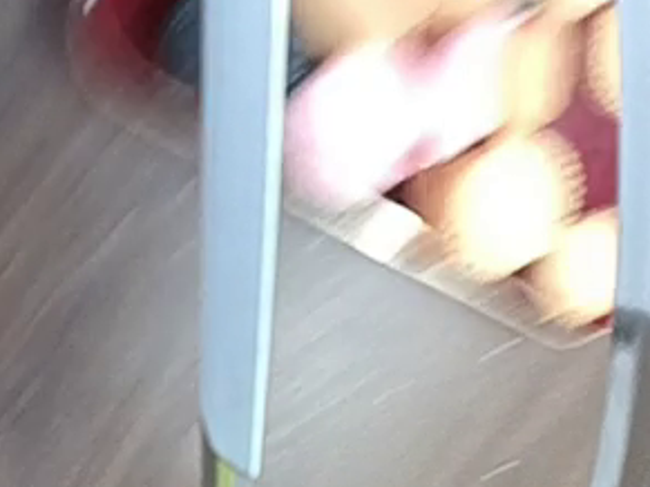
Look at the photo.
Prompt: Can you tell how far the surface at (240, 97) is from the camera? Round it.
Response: 3 inches.

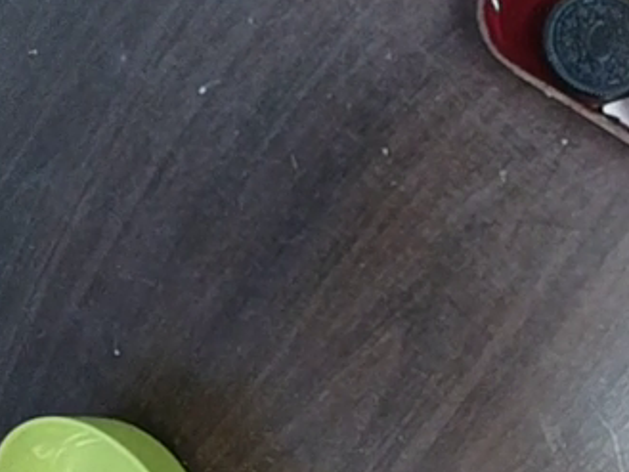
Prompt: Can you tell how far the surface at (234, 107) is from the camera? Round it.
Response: 11 inches.

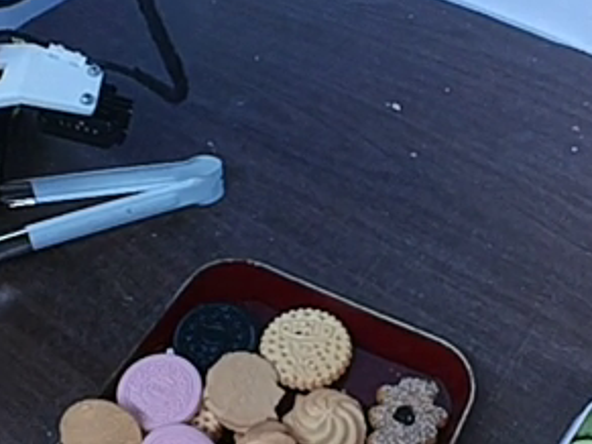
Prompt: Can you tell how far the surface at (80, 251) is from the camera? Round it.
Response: 17 inches.

